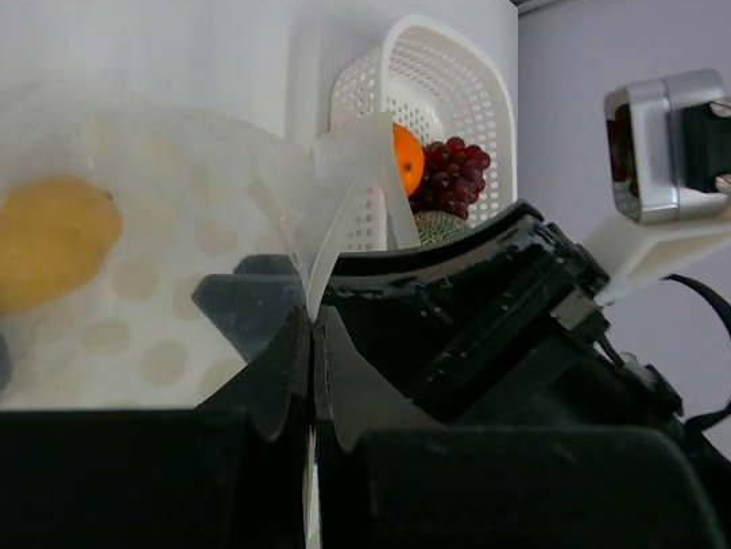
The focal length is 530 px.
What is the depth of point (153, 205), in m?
0.37
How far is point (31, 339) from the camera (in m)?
0.32
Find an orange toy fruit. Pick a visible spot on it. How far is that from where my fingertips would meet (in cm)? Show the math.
Where the fingertips would meet: at (312, 321), depth ≈ 14.9 cm
Orange toy fruit: at (407, 150), depth ≈ 46.9 cm
Ahead = object depth − fingertip depth = 46.9 − 14.9 = 32.0 cm
Right of the fingertips ≈ 8.7 cm
Down from the fingertips ≈ -11.1 cm
Distance = √(ahead² + right² + down²) = √(32.0² + 8.7² + (-11.1)²) = 35.0 cm
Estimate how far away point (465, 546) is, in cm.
2.9
